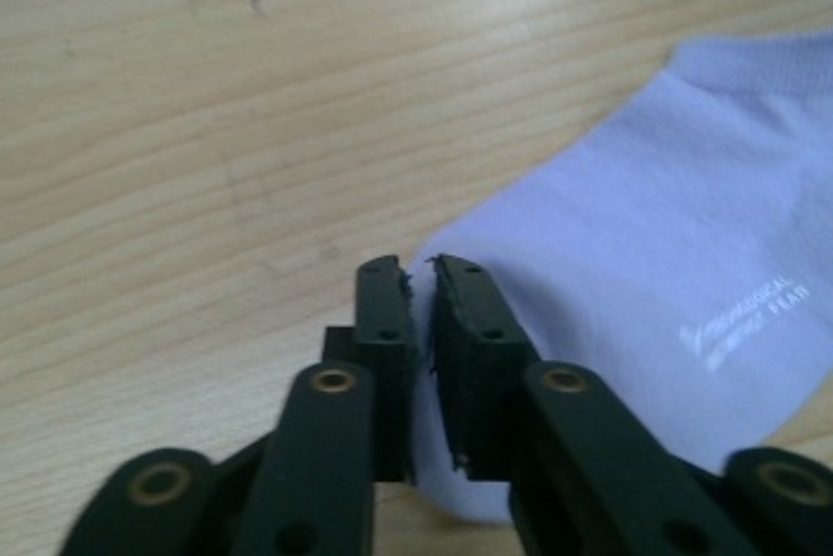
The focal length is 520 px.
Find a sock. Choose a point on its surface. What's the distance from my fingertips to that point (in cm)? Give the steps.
Where the fingertips would meet: at (407, 304), depth ≈ 11.4 cm
Sock: at (674, 251), depth ≈ 13.4 cm
Ahead = object depth − fingertip depth = 13.4 − 11.4 = 2.0 cm
Right of the fingertips ≈ 7.1 cm
Down from the fingertips ≈ -1.2 cm
Total distance = √(ahead² + right² + down²) = √(2.0² + 7.1² + (-1.2)²) = 7.5 cm
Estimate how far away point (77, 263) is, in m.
0.14
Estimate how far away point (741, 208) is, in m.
0.14
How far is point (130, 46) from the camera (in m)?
0.17
